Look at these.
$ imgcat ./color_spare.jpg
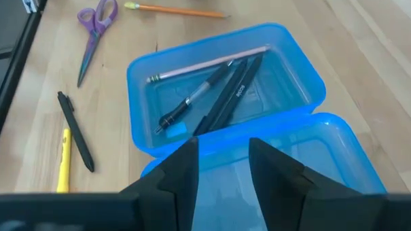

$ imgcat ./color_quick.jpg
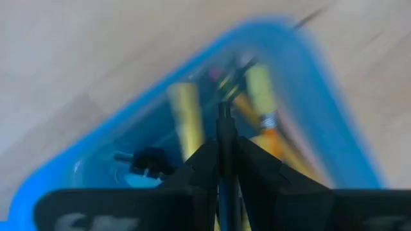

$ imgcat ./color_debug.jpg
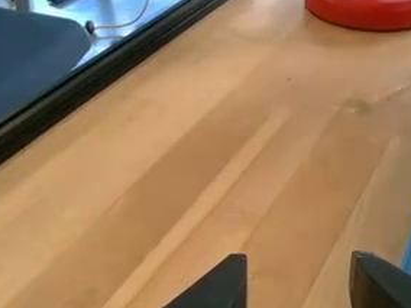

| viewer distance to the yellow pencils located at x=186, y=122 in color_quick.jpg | 11.7 cm |
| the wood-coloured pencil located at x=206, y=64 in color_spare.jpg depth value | 31.8 cm |
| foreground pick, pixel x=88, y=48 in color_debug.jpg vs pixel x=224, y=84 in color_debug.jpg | pixel x=224, y=84 in color_debug.jpg |
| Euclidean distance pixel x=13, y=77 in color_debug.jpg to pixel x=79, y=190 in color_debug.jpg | 102.6 cm |
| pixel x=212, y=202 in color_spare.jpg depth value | 22.9 cm |
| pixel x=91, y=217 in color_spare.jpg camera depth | 3.4 cm |
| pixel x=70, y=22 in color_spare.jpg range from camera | 42.2 cm |
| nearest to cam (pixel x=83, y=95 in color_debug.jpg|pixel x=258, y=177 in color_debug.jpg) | pixel x=258, y=177 in color_debug.jpg |
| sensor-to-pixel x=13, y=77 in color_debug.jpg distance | 124.5 cm |
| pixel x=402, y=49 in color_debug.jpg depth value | 45.0 cm |
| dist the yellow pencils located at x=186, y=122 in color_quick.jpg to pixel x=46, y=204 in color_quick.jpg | 8.5 cm |
